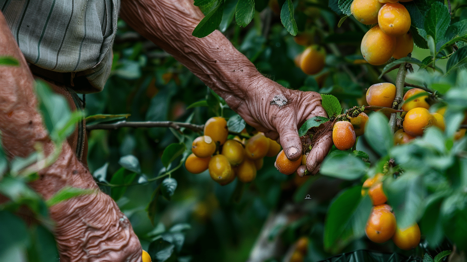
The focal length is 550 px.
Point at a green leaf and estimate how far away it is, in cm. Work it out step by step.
Pixel: (345, 218)
Opposite edges: (328, 250), (361, 186)
Size in the image = √((361 − 328)² + (250 − 186)²) = 72 px
Real size ≈ 6.1 cm
Depth = focal length × real size / size in the image = 550 × 6.1 / 72 = 46.6 cm
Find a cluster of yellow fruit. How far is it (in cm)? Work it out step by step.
Pixel: (229, 153)
Opposite edges: (189, 155), (276, 154)
Size in the image = √((276 − 189)² + (155 − 154)²) = 87 px
Real size ≈ 12.6 cm
Depth = focal length × real size / size in the image = 550 × 12.6 / 87 = 79.7 cm
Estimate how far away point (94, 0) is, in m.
0.678
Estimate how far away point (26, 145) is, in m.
0.569
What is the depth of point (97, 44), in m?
0.692
